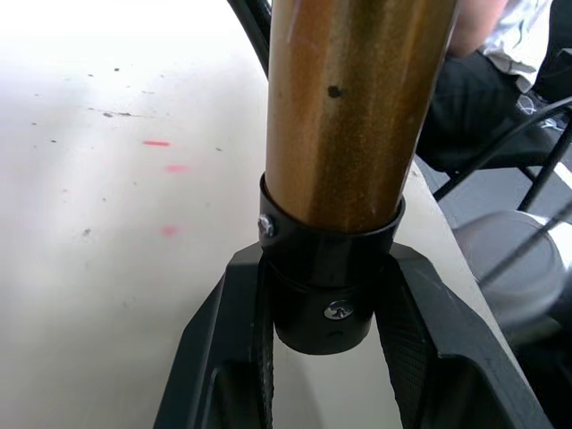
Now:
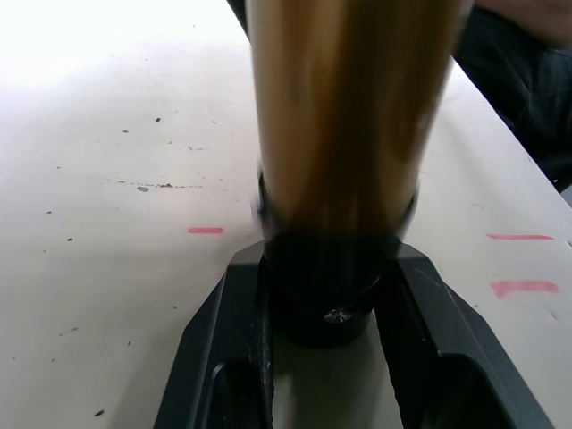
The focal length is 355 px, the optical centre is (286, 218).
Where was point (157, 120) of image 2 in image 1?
[116, 69]
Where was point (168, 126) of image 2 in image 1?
[125, 75]
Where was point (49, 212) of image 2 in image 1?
[34, 123]
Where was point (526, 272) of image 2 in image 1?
hidden
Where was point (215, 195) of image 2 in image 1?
[164, 123]
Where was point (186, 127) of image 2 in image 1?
[140, 77]
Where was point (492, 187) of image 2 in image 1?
hidden
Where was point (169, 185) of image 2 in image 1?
[128, 114]
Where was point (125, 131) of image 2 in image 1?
[90, 75]
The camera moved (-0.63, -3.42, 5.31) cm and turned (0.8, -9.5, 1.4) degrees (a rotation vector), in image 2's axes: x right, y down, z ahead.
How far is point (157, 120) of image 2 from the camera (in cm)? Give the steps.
Match in image 1: (116, 69)
Lens distortion: small
With the camera's turn undone = (116, 69) rotated by (-0.8, 9.5, -1.4) degrees = (181, 87)
Shift in y = 87 - 120 = -33 px
Pixels from centre = 87 - 218 = -131 px
Depth = (focal length · move down - pixels from centre · move ahead) / shift = (355 · (-3.42) - (-131) · 5.31) / (-33) = (-1214.1 - (-695.61)) / (-33) = -518.49 / (-33) = 15.7 cm
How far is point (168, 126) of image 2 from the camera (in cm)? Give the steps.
Match in image 1: (125, 75)
Lens distortion: small
With the camera's turn undone = (125, 75) rotated by (-0.8, 9.5, -1.4) degrees = (189, 92)
Shift in y = 92 - 126 = -34 px
Pixels from centre = 92 - 218 = -126 px
Depth = (focal length · move down - pixels from centre · move ahead) / shift = (355 · (-3.42) - (-126) · 5.31) / (-34) = (-1214.1 - (-669.06)) / (-34) = -545.04 / (-34) = 16.0 cm
